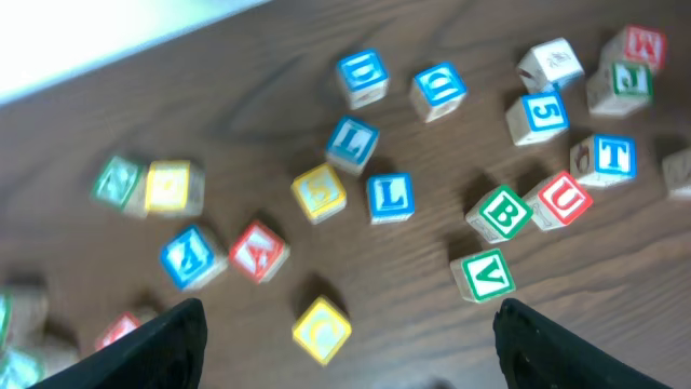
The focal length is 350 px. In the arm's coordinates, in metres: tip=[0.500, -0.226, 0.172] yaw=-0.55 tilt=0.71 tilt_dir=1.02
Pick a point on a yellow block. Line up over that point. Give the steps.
Yellow block: pixel (322, 330)
Going straight down, the gripper lands at: (345, 298)
Error right in the image ≈ -0.015 m
Error up in the image ≈ -0.019 m
Image right, in the arm's axes = (cos(yaw), sin(yaw)) = (cos(-0.55), sin(-0.55)) = (0.853, -0.523)
Image up, in the arm's axes = (-sin(yaw), cos(yaw)) = (0.523, 0.853)
Move = error right * image right + error up * image up = -0.015 * (0.853, -0.523) + (-0.019) * (0.523, 0.853) = (-0.023, -0.008) m
New position = tip + move = (0.500, -0.226) + (-0.023, -0.008) = (0.477, -0.234) m
Distance to move = sqrt((-0.023)^2 + (-0.008)^2) = 0.024 m
Lined up before the move (within 0.02 m)? 0.024 >= 0.02, so no
